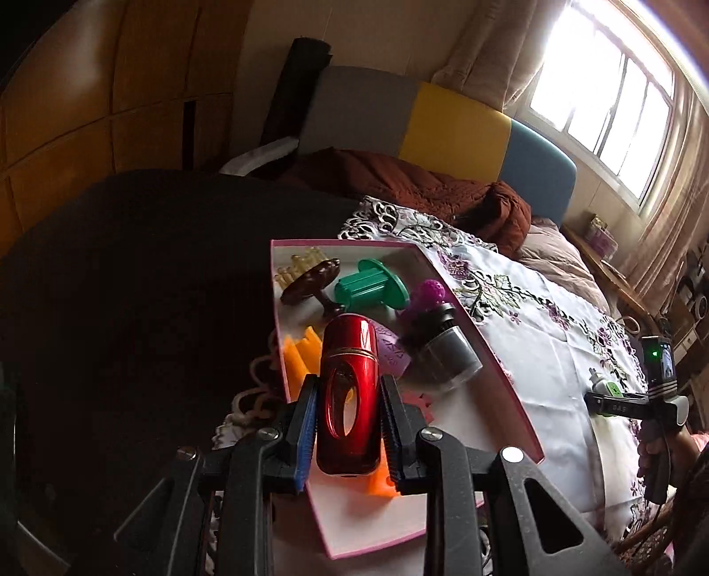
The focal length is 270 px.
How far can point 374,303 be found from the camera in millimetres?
277

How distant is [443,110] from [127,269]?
40.62 inches

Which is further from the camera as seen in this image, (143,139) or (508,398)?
(143,139)

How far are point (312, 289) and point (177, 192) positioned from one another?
390mm

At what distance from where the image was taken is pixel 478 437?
0.200 m

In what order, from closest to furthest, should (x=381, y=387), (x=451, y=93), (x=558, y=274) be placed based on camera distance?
(x=381, y=387)
(x=558, y=274)
(x=451, y=93)

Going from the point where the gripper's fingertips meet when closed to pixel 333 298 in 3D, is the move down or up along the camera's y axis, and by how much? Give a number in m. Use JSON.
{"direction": "up", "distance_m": 0.046}

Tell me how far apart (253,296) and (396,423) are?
0.726 ft

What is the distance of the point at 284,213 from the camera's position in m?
0.403

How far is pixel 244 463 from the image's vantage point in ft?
0.206

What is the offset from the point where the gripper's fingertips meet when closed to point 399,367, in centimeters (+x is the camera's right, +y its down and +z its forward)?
(4.1, 1.2, 8.2)

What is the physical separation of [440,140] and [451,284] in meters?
0.728

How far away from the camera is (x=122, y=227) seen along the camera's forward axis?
30.3 centimetres

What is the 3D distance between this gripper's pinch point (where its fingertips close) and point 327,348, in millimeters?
24

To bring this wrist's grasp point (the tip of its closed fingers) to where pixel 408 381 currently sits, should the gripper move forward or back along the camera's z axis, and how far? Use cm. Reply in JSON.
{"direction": "forward", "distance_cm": 9.9}

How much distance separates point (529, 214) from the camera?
28.25 inches

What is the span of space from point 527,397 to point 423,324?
0.161 metres

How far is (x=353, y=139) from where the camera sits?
849 millimetres

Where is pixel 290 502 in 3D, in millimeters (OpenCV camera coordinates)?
(-38, 126, 143)

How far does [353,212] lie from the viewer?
450mm

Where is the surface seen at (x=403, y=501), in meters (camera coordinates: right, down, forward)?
(0.038, 0.134, 0.154)

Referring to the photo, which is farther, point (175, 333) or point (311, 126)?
point (311, 126)

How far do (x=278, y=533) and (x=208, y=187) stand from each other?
53.6 centimetres

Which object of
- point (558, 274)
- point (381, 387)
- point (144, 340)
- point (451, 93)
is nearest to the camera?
point (381, 387)

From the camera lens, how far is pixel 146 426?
149 millimetres

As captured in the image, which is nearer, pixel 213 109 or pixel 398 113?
pixel 398 113

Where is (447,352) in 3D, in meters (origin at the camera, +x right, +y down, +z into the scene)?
(0.081, 0.035, 0.211)
